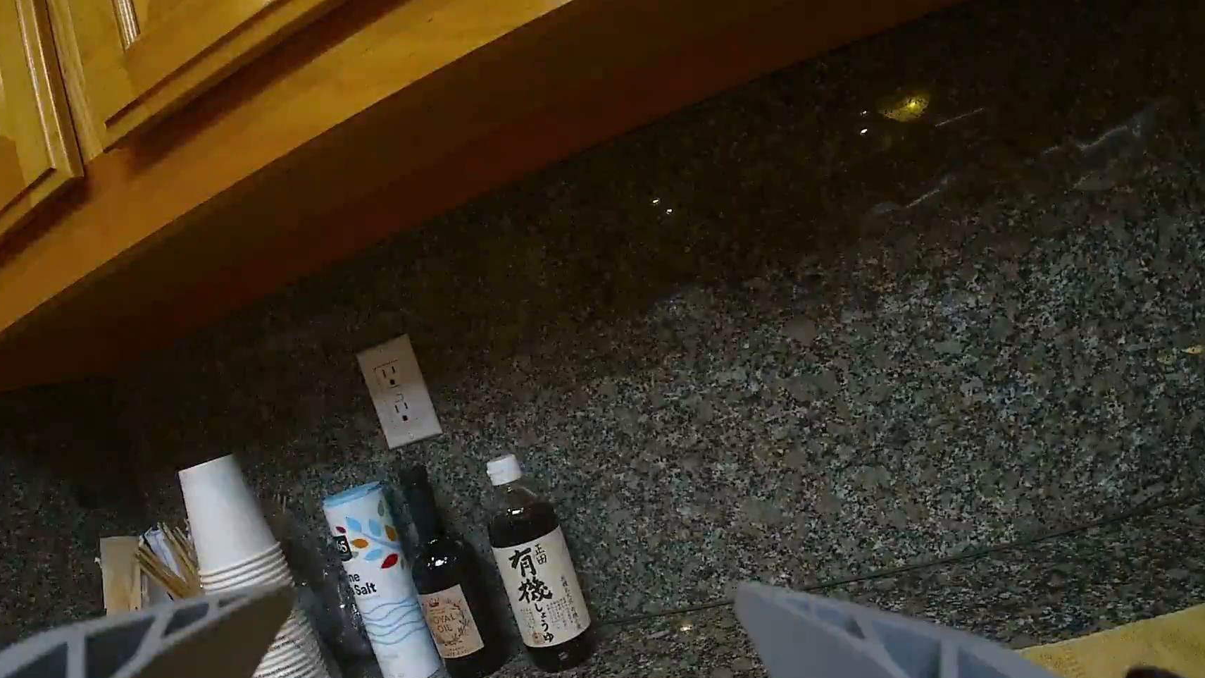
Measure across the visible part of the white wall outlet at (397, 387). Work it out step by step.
Physical size: about 11.1 cm
Endpoints: (381, 343), (416, 439)
Size in the image = sqrt((416 - 381)^2 + (439 - 343)^2) = 102 px
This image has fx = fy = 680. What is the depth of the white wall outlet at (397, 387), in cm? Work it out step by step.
Depth = focal length * physical size / size in the image = 680 * 11.1 / 102 = 74.0 cm
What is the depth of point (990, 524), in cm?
55.8
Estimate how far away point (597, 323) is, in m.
0.649
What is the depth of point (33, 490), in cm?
77.1
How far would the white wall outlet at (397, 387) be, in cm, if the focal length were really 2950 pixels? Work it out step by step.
Depth = focal length * physical size / size in the image = 2950 * 11.1 / 102 = 321.0 cm
